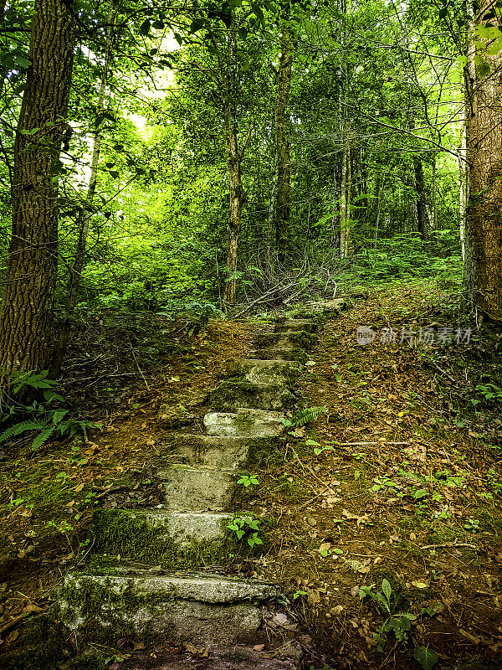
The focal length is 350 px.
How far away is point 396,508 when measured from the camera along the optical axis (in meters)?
2.97

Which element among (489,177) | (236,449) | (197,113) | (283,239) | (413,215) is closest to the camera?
(236,449)

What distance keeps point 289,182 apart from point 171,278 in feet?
17.9

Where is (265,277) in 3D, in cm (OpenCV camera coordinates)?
(35, -139, 859)

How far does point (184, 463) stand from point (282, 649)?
1734 mm

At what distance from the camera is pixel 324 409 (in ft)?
13.6

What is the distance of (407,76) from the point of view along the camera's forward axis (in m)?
5.51

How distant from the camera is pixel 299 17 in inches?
202

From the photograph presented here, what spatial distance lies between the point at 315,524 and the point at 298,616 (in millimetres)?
713

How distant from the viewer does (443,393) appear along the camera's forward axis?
13.9 ft

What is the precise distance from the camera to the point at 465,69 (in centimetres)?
462

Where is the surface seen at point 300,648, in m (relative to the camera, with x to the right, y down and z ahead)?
(0.29, 1.81, 2.05)

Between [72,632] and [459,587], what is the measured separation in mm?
2495

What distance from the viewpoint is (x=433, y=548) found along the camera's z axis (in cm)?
266

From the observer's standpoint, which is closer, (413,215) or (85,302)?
(85,302)

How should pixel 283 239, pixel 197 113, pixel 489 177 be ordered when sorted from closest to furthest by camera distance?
pixel 489 177, pixel 197 113, pixel 283 239

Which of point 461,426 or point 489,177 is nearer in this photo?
point 461,426

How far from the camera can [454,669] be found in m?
1.93

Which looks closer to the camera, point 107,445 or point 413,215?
point 107,445

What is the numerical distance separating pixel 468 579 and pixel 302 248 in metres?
9.85

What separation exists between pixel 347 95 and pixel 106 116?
321 inches

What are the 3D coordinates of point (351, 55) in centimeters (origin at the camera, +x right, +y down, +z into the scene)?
(165, -457, 581)

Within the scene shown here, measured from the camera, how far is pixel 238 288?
31.3 ft
